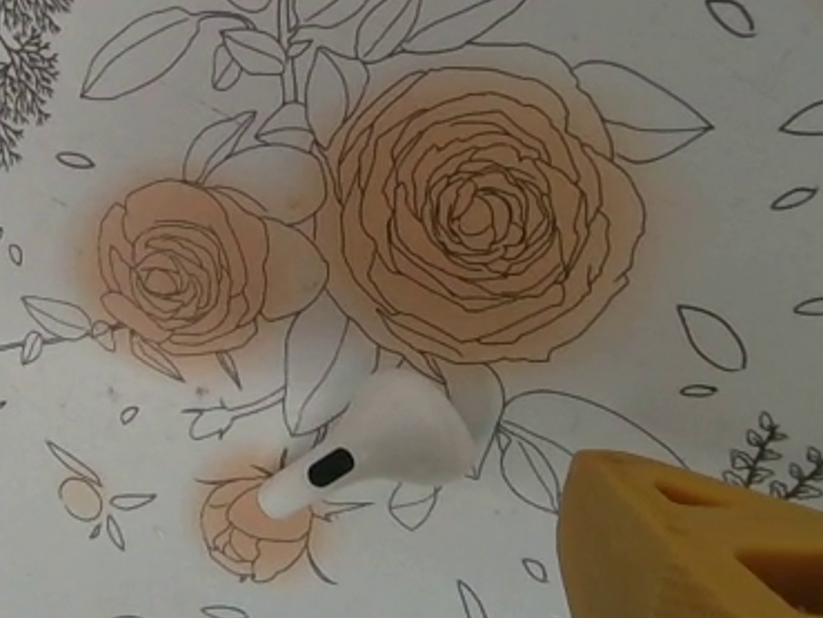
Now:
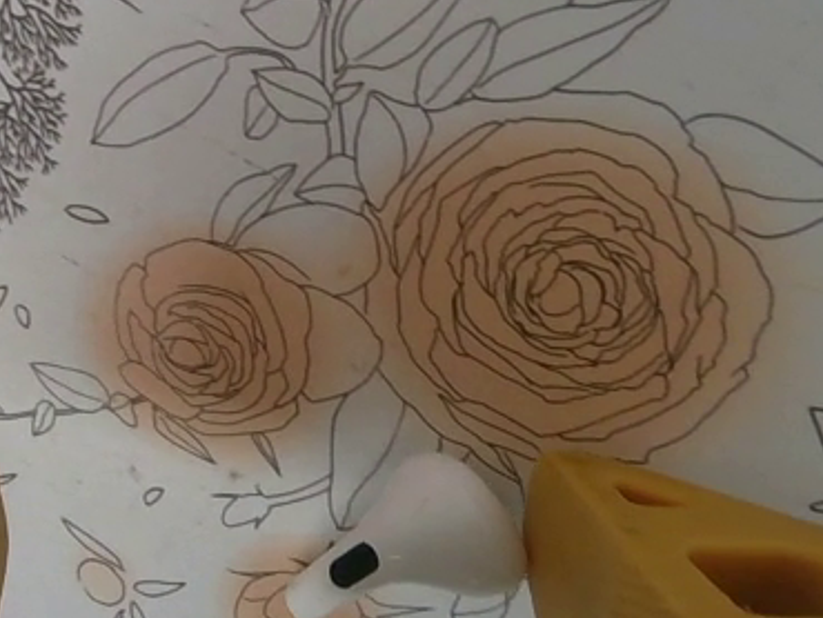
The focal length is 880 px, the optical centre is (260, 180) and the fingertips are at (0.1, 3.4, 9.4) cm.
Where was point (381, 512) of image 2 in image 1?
[354, 418]
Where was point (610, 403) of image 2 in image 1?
[518, 310]
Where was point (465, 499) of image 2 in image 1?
[426, 406]
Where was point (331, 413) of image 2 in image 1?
[285, 330]
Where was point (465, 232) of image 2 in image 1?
[397, 165]
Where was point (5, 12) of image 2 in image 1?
out of view
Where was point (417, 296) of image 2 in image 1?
[357, 223]
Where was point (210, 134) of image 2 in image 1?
[183, 87]
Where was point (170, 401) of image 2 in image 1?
[145, 326]
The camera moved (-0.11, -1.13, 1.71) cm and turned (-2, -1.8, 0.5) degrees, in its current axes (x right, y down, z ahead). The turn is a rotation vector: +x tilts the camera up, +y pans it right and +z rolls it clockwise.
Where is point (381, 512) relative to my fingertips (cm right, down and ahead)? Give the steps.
Same point in image 1: (354, 418)
Lens distortion: small
Corrected for the turn = (354, 418) rotated by (2, 1.8, -0.5) degrees = (383, 385)
Parallax in y = 385 - 512 = -127 px
Pixels from centre = 385 - 180 = 205 px
Depth = (focal length * move down - pixels from centre * move ahead) / parallax = (880 * (-1.13) - 205 * 1.71) / (-127) = (-994.4 - 350.55) / (-127) = -1344.95 / (-127) = 10.6 cm
Right of the camera = (x - centre x) * depth / focal length = (381 - 260) * 10.6 / 880 = 1.5 cm
Down from the camera = (y - centre y) * depth / focal length = (512 - 180) * 10.6 / 880 = 4.0 cm
Offset = (right, down, depth) - fingertips = (1.5, 4.0, 10.6) - (0.1, 3.4, 9.4) = (1.4, 0.6, 1.2) cm
Would the fingertips close on that exact spot? maybe
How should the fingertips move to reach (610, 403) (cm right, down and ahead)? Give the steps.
Same point in image 1: (518, 310)
Lens distortion: small
Corrected for the turn = (518, 310) rotated by (2, 1.8, -0.5) degrees = (548, 277)
Parallax in y = 277 - 403 = -126 px
Pixels from centre = 277 - 180 = 97 px
Depth = (focal length * move down - pixels from centre * move ahead) / parallax = (880 * (-1.13) - 97 * 1.71) / (-126) = (-994.4 - 165.87) / (-126) = -1160.27 / (-126) = 9.2 cm
Right of the camera = (x - centre x) * depth / focal length = (610 - 260) * 9.2 / 880 = 3.7 cm
Down from the camera = (y - centre y) * depth / focal length = (403 - 180) * 9.2 / 880 = 2.3 cm
Offset = (right, down, depth) - fingertips = (3.7, 2.3, 9.2) - (0.1, 3.4, 9.4) = (3.6, -1.1, -0.2) cm
Would the fingertips close on that exact spot? maybe
